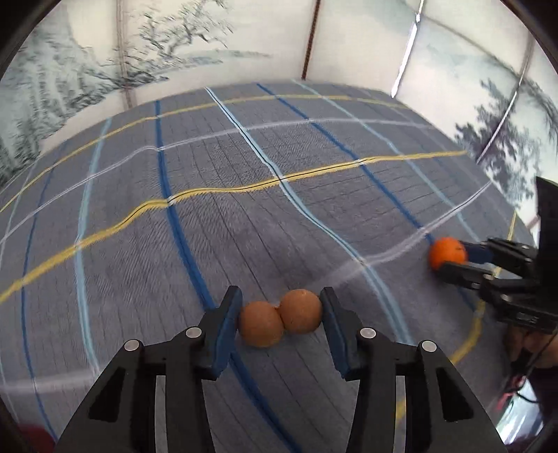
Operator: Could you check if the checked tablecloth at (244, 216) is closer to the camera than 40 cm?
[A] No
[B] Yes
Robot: B
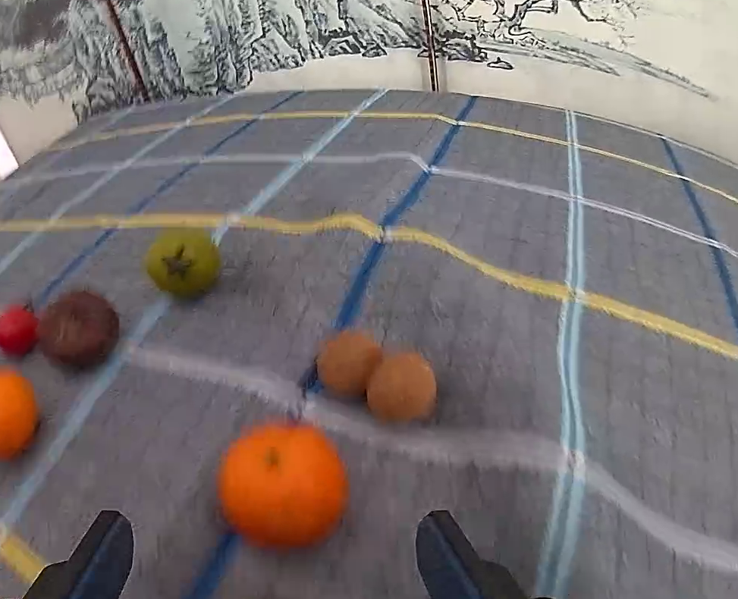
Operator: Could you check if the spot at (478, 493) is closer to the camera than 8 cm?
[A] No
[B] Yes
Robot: A
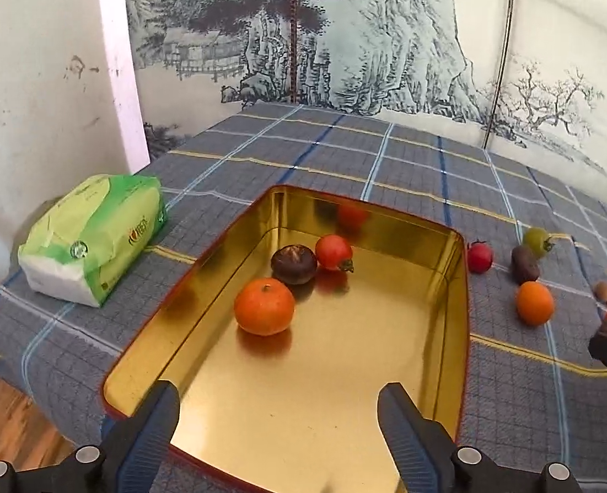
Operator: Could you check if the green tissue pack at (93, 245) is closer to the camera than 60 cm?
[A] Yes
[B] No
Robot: A
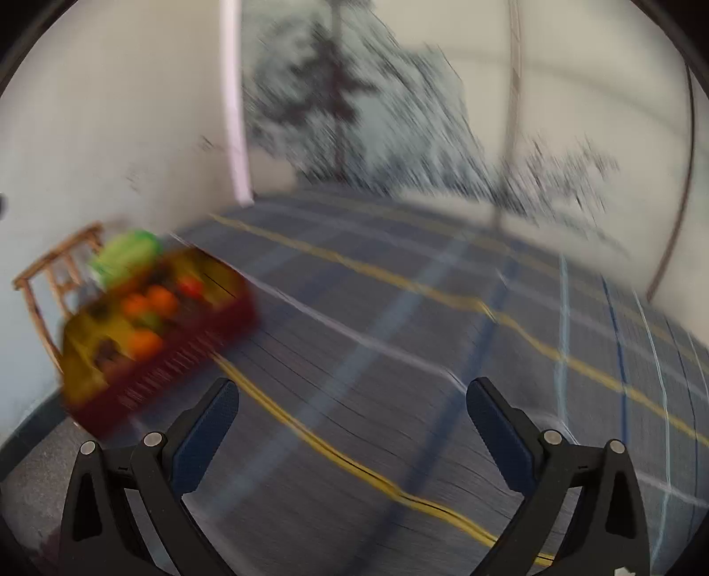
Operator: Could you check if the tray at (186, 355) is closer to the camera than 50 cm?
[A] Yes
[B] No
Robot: A
